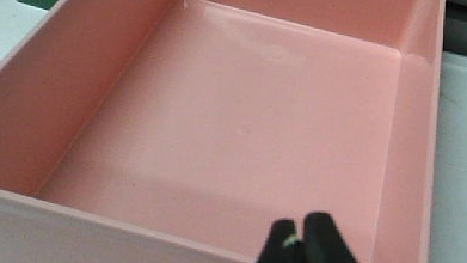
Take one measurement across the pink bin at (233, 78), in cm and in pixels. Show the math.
Actual size ≈ 23.7 cm
Opposite edges: (2, 64), (431, 167)
Size in the image = √((431 − 2)² + (167 − 64)²) = 441 px
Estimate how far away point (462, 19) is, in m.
0.54
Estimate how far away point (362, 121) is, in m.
0.47
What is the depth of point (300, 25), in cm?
54.6
